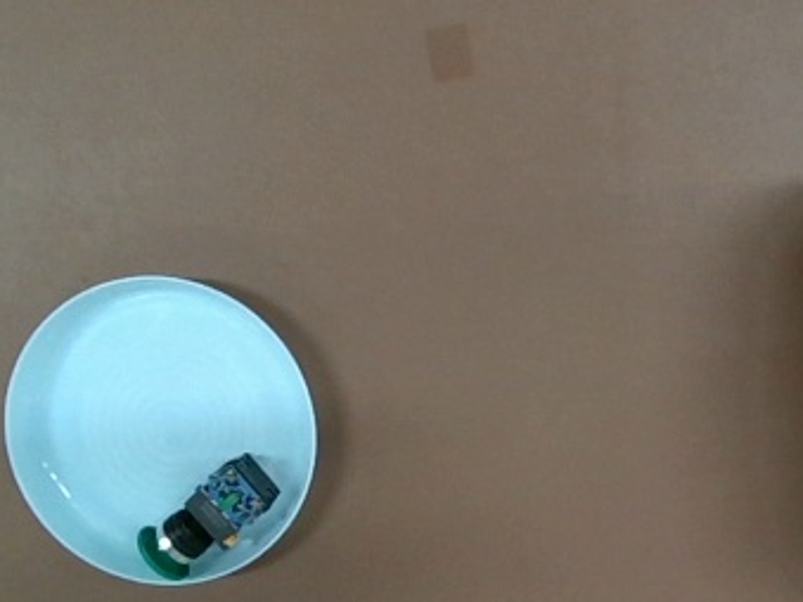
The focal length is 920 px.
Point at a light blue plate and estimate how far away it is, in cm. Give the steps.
Location: (150, 380)
Opposite edges: (5, 431), (316, 431)
Size in pixels = 316 - 5 = 311 px
Actual size: about 18.7 cm
Distance = focal length * actual size / size in pixels = 920 * 18.7 / 311 = 55.3 cm
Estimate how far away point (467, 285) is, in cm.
54.0
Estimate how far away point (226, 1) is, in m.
0.521
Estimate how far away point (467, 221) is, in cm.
53.5
